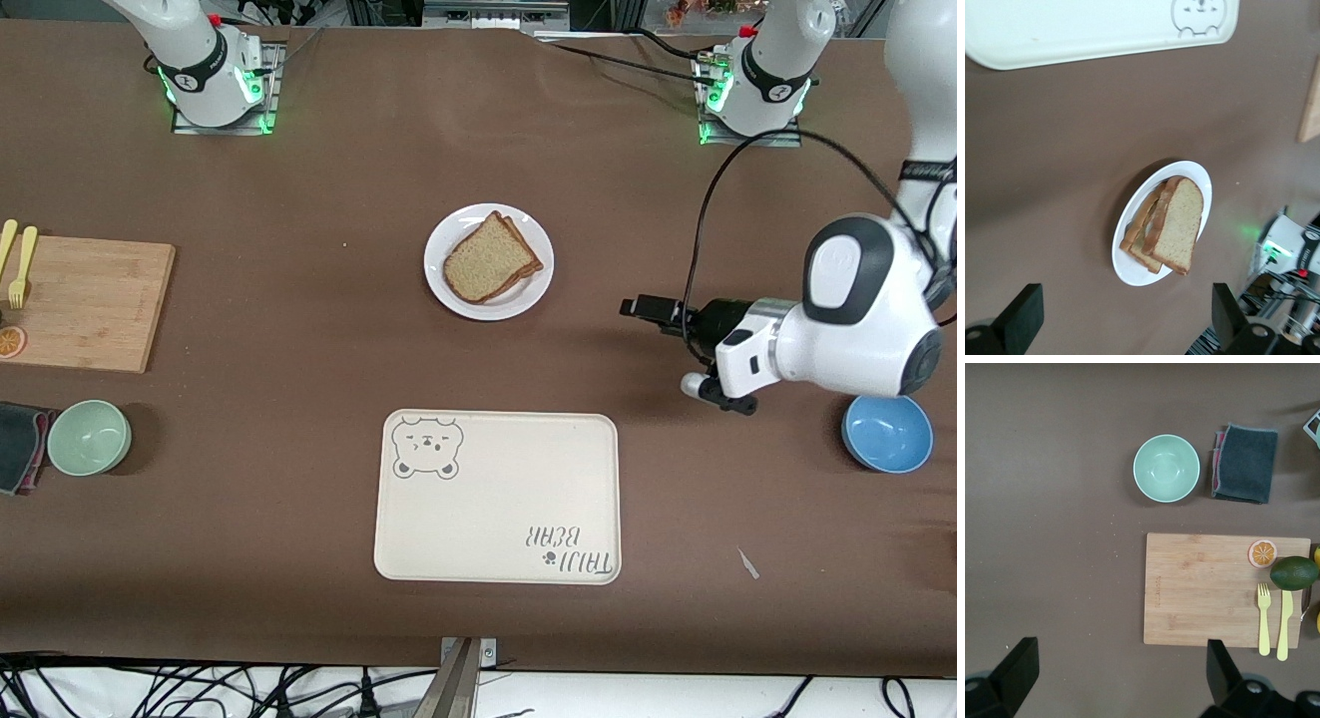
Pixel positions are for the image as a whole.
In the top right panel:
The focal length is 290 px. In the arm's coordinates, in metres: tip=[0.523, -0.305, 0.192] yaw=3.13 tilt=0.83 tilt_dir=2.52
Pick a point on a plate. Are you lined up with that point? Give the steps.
Plate: at (1136, 272)
Spot straight below the gripper: (1006, 173)
Gap right in the image: about 0.145 m
Gap up in the image: about -0.233 m
Image right, in the arm's axes = (cos(yaw), sin(yaw)) = (cos(3.13), sin(3.13)) = (-1.000, 0.012)
Image up, in the arm's axes = (-sin(yaw), cos(yaw)) = (-0.012, -1.000)
Move = gap right * image right + gap up * image up = 0.145 * (-1.000, 0.012) + (-0.233) * (-0.012, -1.000) = (-0.142, 0.235) m
Target = tip + move = (0.523, -0.305) + (-0.142, 0.235) = (0.381, -0.070) m
Distance to move = sqrt((-0.142)^2 + 0.235^2) = 0.275 m
Lined up (within 0.02 m)? 0.275 >= 0.02, so no
